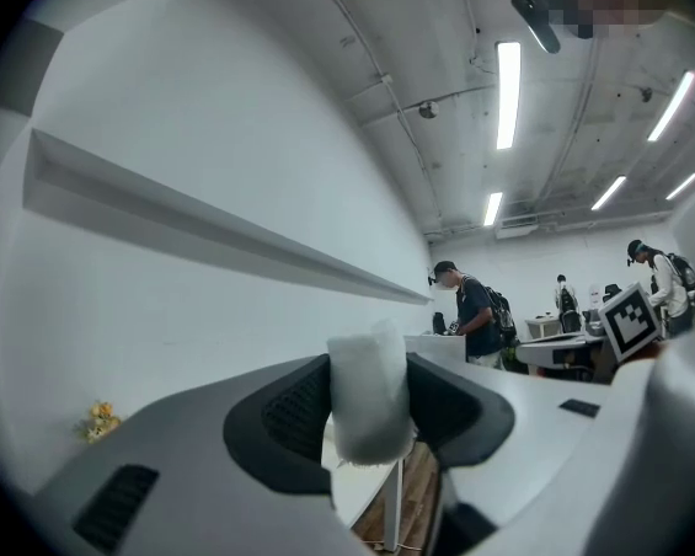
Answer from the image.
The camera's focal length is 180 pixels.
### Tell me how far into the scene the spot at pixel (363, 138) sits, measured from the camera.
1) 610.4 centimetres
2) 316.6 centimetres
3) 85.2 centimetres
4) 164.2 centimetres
4)

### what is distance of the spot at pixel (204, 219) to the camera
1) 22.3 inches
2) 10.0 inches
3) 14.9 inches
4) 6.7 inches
1)

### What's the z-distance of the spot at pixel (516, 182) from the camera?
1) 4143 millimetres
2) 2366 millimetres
2)

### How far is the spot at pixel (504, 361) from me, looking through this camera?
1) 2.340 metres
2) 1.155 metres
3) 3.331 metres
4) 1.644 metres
2)

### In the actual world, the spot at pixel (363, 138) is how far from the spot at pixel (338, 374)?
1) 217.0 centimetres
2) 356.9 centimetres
1)

